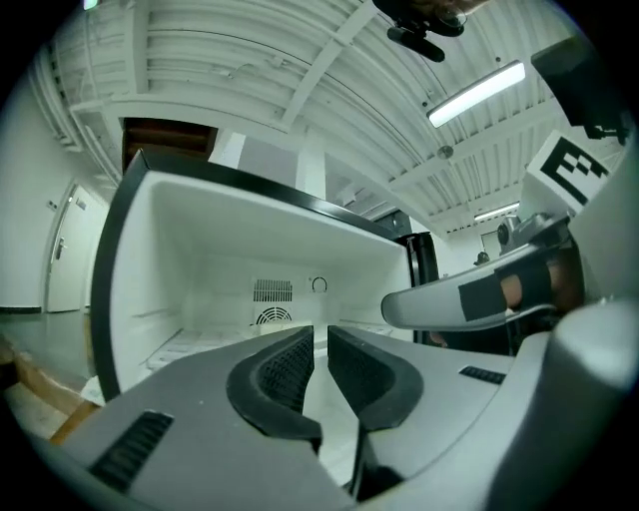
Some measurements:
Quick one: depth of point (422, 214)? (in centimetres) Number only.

358.0

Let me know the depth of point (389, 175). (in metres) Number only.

2.772

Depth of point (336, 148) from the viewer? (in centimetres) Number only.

204.3

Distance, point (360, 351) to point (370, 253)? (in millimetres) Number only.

258

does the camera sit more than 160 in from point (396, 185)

No.

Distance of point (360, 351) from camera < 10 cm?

Yes.

